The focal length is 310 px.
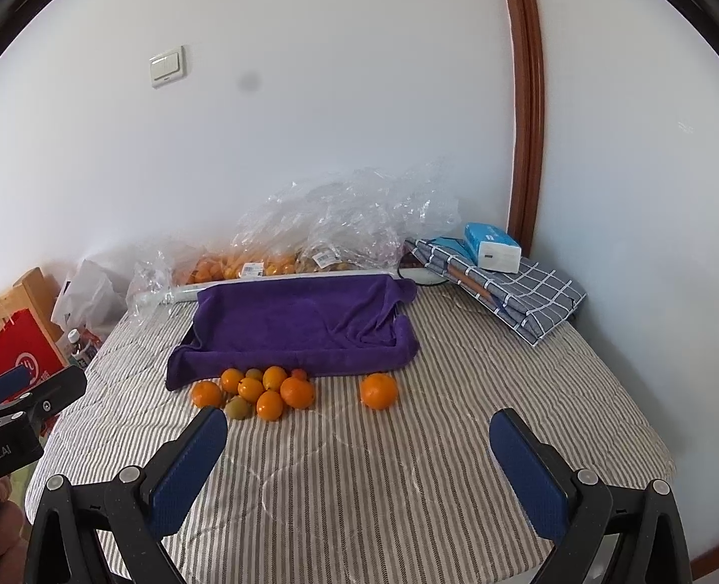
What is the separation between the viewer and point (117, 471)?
9.54 inches

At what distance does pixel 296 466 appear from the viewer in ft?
0.90

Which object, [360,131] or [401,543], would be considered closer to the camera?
[401,543]

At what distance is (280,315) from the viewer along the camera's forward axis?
510 millimetres

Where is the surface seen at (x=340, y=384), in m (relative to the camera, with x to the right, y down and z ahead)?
(-0.024, 0.117, 0.379)

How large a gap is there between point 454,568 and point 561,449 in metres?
0.18

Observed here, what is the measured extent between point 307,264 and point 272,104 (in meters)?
0.36

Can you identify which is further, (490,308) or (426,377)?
(490,308)

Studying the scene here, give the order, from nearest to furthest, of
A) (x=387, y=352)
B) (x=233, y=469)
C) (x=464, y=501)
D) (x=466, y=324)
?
(x=464, y=501), (x=233, y=469), (x=387, y=352), (x=466, y=324)

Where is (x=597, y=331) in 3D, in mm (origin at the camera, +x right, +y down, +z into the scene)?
(471, 66, 477)

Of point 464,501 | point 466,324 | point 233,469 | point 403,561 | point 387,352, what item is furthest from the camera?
point 466,324

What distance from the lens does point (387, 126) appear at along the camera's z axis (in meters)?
0.60

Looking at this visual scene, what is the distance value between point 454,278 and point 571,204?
32.8 cm

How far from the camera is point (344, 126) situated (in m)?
0.60

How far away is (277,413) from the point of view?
0.32 m

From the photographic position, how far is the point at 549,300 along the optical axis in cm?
48.5

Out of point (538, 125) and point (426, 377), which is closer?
point (426, 377)

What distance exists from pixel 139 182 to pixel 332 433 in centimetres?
72.1

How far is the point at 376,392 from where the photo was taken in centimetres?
32.9

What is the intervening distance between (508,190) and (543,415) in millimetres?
582

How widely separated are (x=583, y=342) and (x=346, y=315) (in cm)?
40.8

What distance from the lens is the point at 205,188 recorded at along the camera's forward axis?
62.5 cm

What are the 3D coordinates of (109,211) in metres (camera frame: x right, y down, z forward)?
(-0.657, -0.232, 0.603)
